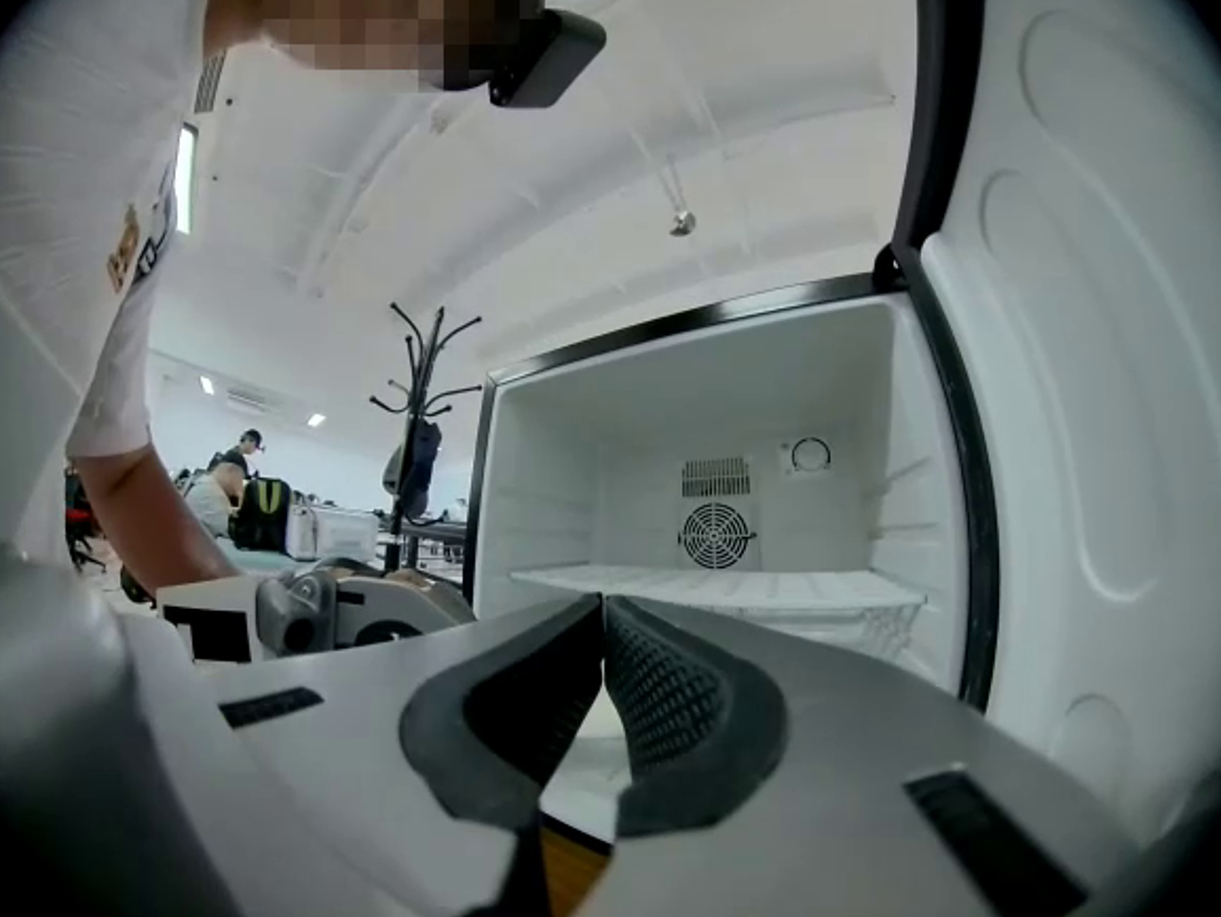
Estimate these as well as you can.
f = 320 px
Q1. The round fan vent near <717, 535> or the coat rack near <417, 408>: which one is nearer the camera?
A. the round fan vent
B. the coat rack
A1. A

Q2. I need the width of the round fan vent near <717, 535>.
A. 128 mm
B. 34 mm
C. 83 mm
D. 53 mm
A2. C

